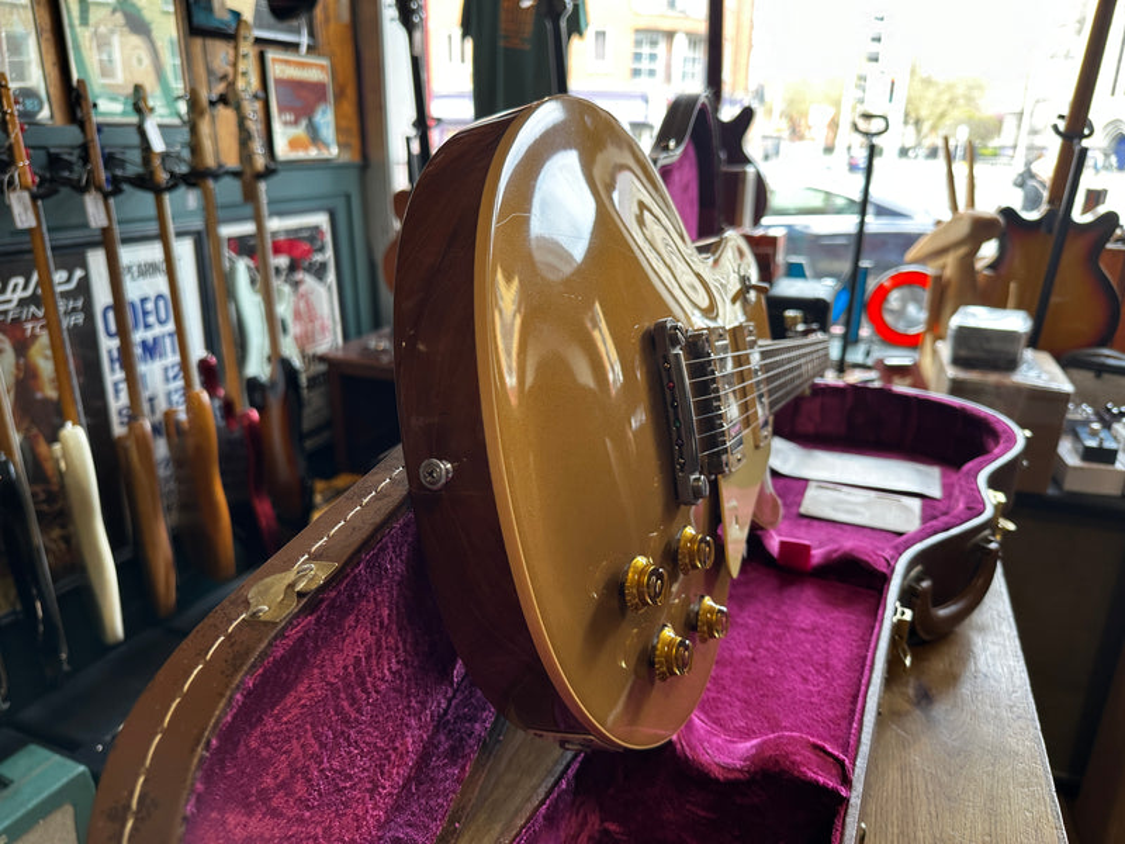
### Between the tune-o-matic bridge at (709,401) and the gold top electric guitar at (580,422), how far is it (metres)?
0.128

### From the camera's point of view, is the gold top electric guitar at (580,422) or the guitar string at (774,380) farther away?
guitar string

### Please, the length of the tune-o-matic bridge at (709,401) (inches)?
3.7

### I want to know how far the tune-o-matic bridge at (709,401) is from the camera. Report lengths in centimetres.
56.5

